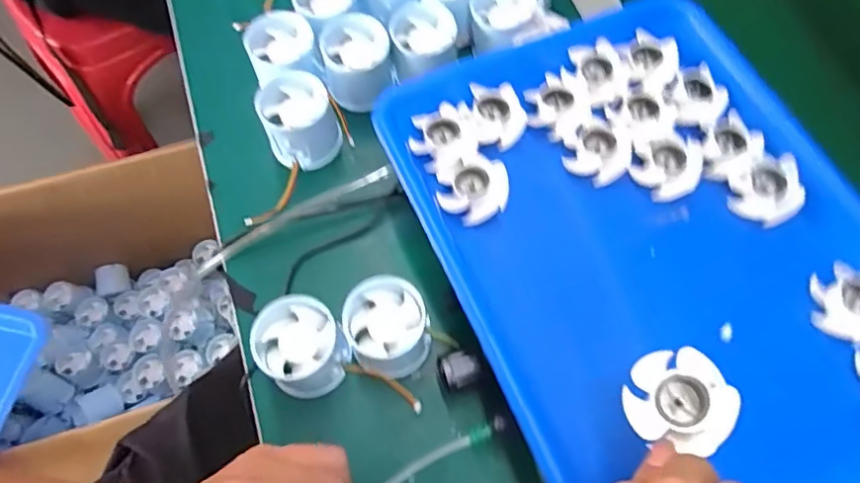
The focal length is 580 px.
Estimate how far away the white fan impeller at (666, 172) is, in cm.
37.3
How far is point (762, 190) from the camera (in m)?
0.357
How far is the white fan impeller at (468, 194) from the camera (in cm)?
36.4
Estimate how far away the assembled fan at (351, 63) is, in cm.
45.6
